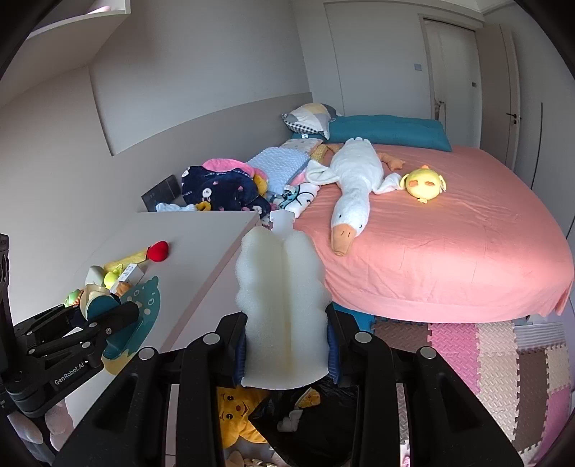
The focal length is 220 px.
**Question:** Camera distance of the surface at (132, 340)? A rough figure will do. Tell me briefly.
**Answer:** About 14 cm from the camera.

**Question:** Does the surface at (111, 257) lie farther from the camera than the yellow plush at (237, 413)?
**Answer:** no

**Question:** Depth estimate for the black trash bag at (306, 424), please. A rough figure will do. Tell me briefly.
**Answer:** Approximately 62 cm.

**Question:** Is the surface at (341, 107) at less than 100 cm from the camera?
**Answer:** no

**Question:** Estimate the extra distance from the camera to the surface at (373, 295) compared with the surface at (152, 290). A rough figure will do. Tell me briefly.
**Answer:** 68 cm, approximately.

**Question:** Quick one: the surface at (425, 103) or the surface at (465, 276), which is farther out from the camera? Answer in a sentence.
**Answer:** The surface at (425, 103) is more distant.

